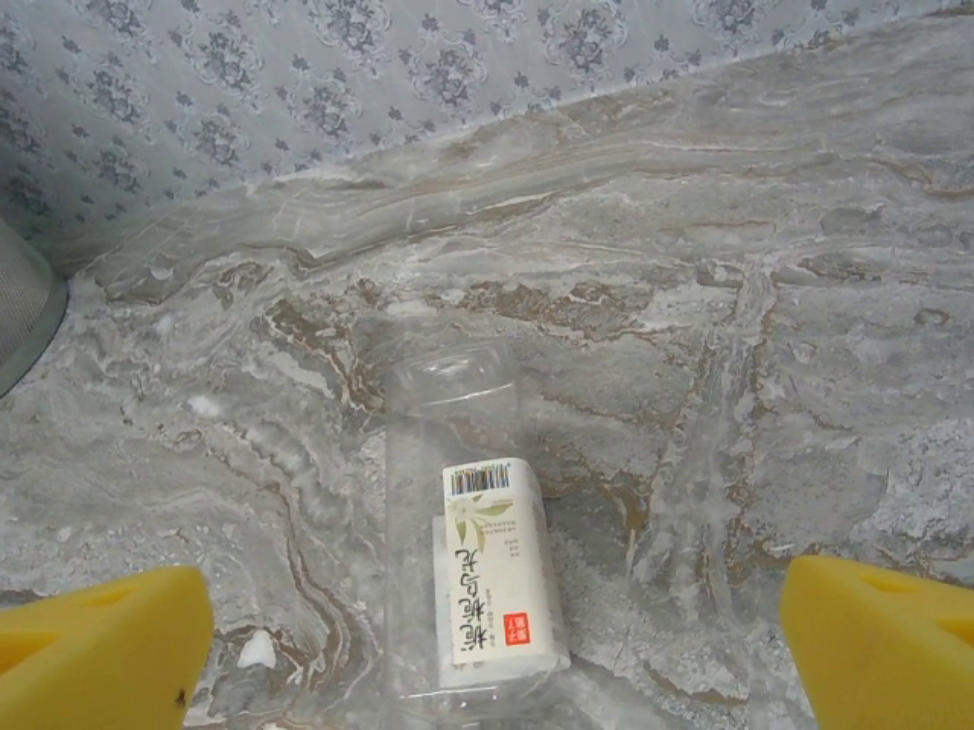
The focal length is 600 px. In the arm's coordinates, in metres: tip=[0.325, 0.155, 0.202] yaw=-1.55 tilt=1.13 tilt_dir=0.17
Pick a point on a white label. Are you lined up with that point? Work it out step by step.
White label: pixel (484, 571)
Spot straight below the gripper: below the picture
Gap right in the picture ~ -0.046 m
Gap up in the picture ~ 0.051 m
Picture right, in the arm's axes = (cos(yaw), sin(yaw)) = (cos(-1.55), sin(-1.55)) = (0.021, -1.000)
Picture up, in the arm's axes = (-sin(yaw), cos(yaw)) = (1.000, 0.021)
Move = gap right * picture right + gap up * picture up = -0.046 * (0.021, -1.000) + 0.051 * (1.000, 0.021) = (0.050, 0.047) m
Goal = tip + move = (0.325, 0.155) + (0.050, 0.047) = (0.375, 0.202) m
Distance to move = sqrt(0.050**2 + 0.047**2) = 0.069 m
Lined up (within 0.02 m)? 0.069 >= 0.02, so no
